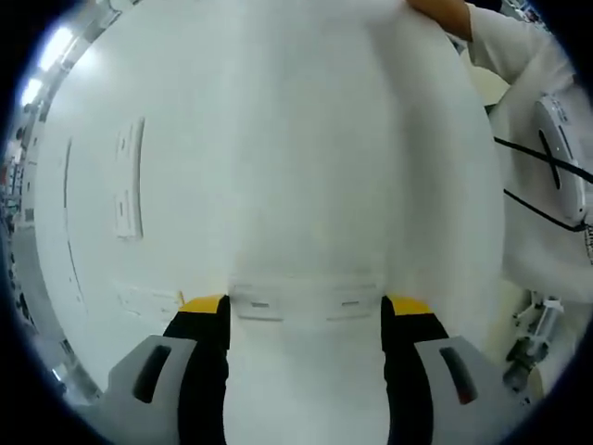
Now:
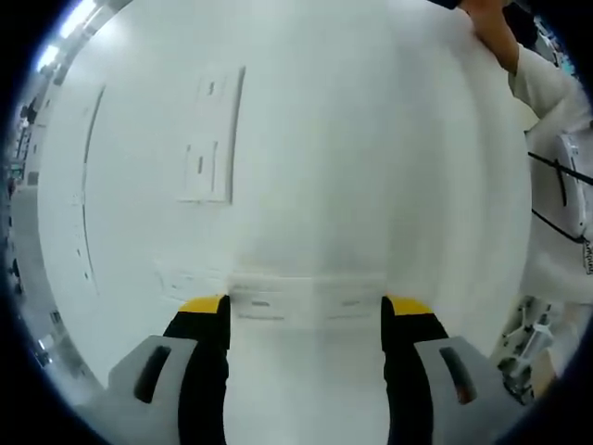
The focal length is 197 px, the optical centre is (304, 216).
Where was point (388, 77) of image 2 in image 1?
[258, 86]
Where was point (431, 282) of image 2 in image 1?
[332, 304]
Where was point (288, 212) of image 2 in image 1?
[175, 242]
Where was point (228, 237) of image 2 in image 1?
[146, 264]
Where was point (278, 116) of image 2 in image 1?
[163, 160]
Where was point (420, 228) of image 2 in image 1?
[299, 246]
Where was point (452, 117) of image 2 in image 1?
[346, 104]
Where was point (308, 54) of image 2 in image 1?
[187, 91]
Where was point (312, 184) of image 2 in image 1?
[187, 216]
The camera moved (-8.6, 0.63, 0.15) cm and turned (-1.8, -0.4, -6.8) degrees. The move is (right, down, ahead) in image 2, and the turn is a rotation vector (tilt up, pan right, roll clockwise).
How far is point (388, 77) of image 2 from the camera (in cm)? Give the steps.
Match in image 1: (258, 86)
Lens distortion: too large to triangulate
Depth ~ 11.3 cm
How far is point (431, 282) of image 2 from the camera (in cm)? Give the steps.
Match in image 1: (332, 304)
Lens distortion: too large to triangulate
Depth ~ 12.4 cm
